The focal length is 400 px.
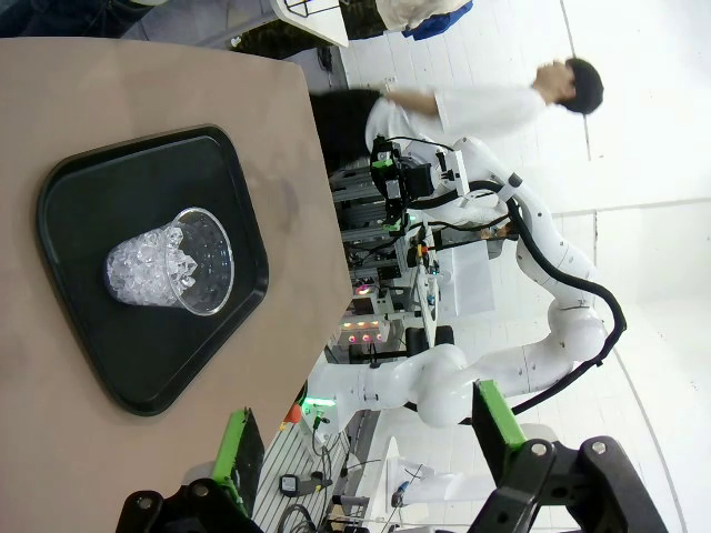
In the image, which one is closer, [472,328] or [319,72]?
[319,72]

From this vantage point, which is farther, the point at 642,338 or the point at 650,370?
the point at 642,338

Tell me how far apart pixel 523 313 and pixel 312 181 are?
4302 millimetres

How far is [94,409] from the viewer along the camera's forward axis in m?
0.30

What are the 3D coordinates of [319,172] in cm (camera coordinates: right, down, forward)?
(-10.6, -27.0, 89.8)

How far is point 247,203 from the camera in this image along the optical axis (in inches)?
22.59

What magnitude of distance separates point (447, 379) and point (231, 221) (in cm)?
55.3

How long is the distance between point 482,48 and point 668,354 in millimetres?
3583

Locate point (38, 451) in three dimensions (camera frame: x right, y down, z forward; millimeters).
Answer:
(-275, 136, 235)

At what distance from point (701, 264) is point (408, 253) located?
3.90 meters

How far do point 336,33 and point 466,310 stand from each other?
1892mm

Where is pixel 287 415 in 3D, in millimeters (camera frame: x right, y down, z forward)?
(-136, 220, 664)

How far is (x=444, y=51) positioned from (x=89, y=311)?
4.19 m

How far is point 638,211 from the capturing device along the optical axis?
12.189 feet

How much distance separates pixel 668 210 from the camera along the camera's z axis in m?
3.58

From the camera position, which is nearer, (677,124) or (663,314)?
(677,124)

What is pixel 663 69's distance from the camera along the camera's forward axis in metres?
2.92

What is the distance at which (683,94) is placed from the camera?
2.95 m

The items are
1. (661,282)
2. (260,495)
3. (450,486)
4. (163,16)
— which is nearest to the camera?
(260,495)

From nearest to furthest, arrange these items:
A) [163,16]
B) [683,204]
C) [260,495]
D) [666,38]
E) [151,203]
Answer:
[151,203] → [260,495] → [163,16] → [666,38] → [683,204]

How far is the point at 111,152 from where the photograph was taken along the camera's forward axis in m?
0.33

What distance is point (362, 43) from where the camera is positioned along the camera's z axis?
371.1cm

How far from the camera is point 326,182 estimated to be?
935 mm
